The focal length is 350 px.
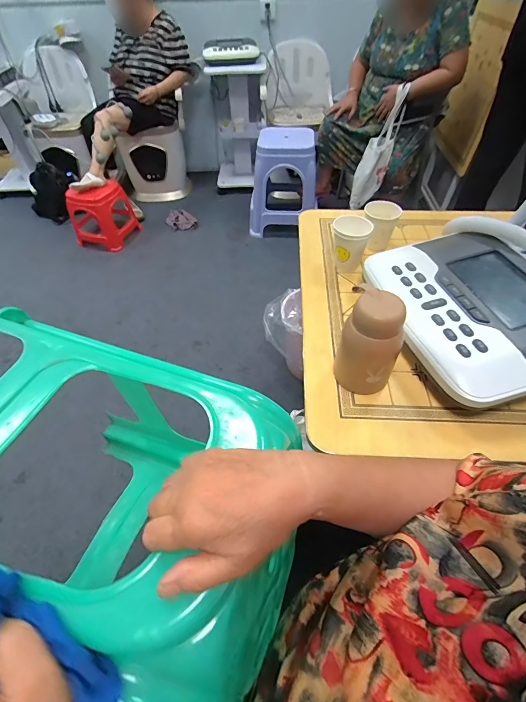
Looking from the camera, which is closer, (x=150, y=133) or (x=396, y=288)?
(x=396, y=288)

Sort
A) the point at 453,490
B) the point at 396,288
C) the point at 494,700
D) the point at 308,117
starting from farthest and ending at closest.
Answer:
the point at 308,117 → the point at 396,288 → the point at 453,490 → the point at 494,700

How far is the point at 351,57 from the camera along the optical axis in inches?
63.41

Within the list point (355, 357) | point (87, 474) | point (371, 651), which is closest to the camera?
point (371, 651)

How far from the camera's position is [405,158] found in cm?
156.5

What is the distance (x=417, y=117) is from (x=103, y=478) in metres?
1.798

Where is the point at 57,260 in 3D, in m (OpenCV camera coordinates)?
(-1.131, -0.497, 1.902)

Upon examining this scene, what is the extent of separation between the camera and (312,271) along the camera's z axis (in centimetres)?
65.6

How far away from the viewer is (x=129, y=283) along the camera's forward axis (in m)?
1.715

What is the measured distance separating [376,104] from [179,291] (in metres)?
1.172

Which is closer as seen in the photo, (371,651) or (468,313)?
(371,651)

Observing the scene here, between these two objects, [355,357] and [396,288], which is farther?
[396,288]

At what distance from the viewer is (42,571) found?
3.131ft

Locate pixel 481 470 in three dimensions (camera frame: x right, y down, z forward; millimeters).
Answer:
(201, 110, 319)

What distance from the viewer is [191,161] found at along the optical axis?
7.894 ft

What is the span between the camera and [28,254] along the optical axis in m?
1.936

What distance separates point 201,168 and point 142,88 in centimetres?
74.7

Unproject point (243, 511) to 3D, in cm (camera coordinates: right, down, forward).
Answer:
(-1.4, 11.5, 24.8)

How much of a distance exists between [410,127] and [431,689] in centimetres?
175.0

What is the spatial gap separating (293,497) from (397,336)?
239 mm

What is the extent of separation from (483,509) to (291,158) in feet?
5.723

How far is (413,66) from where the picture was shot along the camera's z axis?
51.25 inches

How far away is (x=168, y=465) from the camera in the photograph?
0.653 meters
